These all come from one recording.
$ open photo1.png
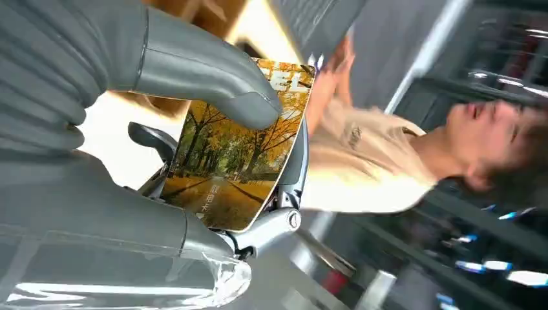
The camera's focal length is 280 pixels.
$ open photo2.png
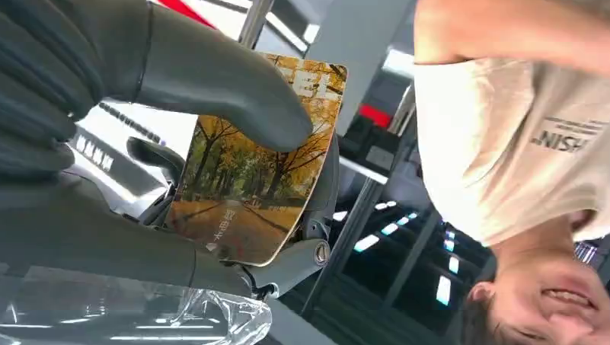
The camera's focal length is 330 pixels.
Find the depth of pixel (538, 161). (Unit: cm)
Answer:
45.1 cm
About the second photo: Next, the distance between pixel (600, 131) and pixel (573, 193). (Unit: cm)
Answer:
9.1 cm
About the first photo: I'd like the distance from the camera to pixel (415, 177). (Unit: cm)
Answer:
57.0 cm
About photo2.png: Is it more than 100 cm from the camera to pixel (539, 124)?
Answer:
nope
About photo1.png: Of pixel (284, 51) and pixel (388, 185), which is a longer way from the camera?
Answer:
pixel (388, 185)
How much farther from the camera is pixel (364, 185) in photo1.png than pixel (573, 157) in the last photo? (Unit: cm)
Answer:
11.7 cm
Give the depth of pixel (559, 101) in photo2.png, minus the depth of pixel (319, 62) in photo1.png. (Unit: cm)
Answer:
-14.5 cm
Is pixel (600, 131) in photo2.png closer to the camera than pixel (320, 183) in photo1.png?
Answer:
yep
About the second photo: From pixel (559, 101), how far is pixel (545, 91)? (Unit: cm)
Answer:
2.4 cm
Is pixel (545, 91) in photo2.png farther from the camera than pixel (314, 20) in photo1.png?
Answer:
nope
